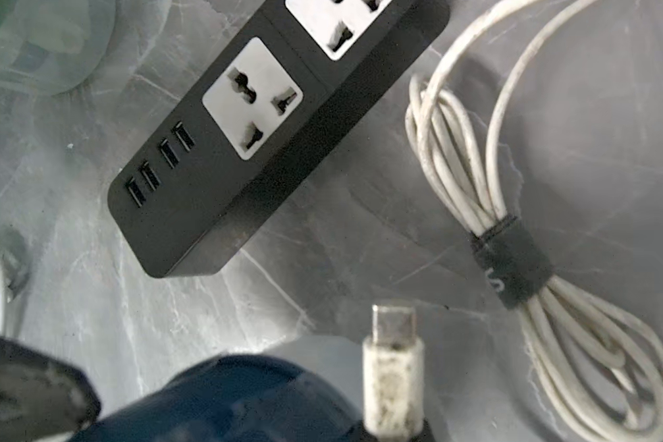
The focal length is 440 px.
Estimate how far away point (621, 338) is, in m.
0.150
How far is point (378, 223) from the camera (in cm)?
18.4
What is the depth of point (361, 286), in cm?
18.4
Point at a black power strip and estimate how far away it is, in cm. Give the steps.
Location: (353, 15)
Edge pixels: (221, 52), (328, 152)
Size in the image = √((328 - 221)² + (152 - 52)²) = 146 px
True size ≈ 5.7 cm
Distance = focal length × true size / size in the image = 440 × 5.7 / 146 = 17.2 cm
